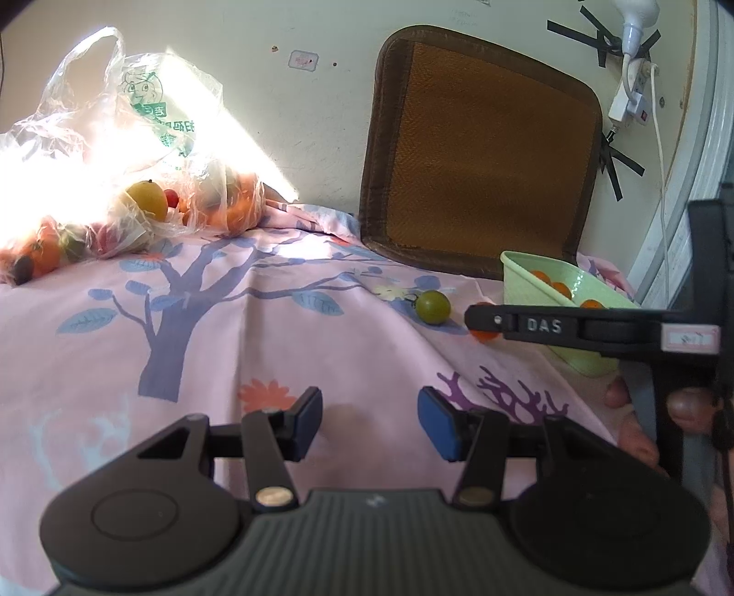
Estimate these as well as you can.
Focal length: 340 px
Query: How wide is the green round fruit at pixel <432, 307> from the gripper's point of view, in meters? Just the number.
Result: 0.028
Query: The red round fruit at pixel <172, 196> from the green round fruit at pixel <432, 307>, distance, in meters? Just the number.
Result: 0.291
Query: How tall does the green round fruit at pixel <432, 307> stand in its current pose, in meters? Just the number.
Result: 0.023
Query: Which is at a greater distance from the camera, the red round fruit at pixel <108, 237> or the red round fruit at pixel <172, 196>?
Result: red round fruit at pixel <172, 196>
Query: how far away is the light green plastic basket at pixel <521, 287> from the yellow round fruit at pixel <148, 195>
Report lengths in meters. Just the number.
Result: 0.375
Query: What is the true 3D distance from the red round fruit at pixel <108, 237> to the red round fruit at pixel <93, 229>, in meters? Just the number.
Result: 0.021
